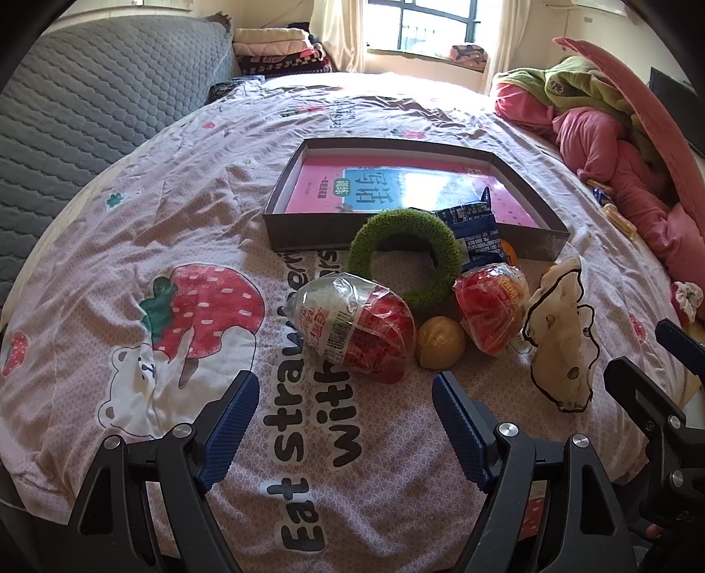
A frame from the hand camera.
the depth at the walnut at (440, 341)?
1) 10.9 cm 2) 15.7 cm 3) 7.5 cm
2) 15.7 cm
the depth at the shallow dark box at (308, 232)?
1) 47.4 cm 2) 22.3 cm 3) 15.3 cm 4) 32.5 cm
2) 22.3 cm
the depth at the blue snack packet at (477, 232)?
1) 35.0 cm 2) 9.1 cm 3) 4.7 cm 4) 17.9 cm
4) 17.9 cm
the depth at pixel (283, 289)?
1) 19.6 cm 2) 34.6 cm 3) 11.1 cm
1) 19.6 cm
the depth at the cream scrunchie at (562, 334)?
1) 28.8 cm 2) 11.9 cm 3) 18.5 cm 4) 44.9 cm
2) 11.9 cm
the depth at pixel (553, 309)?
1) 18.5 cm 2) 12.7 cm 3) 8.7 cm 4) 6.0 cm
2) 12.7 cm
